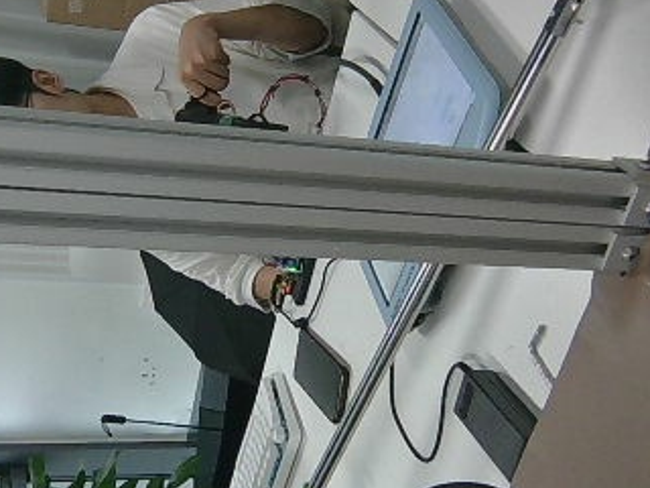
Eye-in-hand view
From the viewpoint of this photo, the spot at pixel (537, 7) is 32.6 inches away.
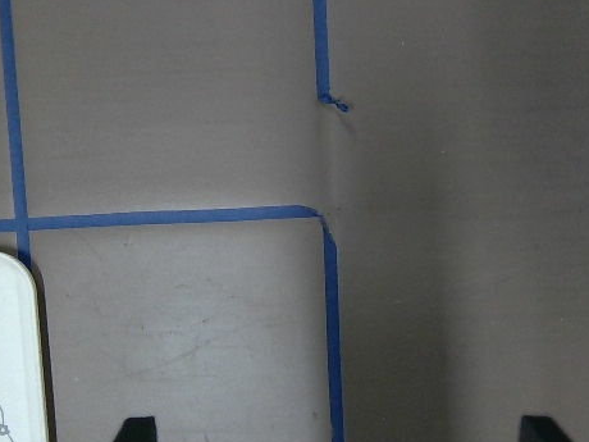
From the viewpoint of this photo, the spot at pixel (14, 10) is 17.8 inches away.
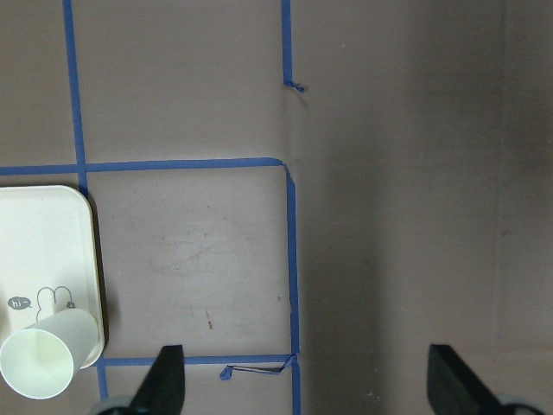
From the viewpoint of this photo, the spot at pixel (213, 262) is 18.7 inches away.
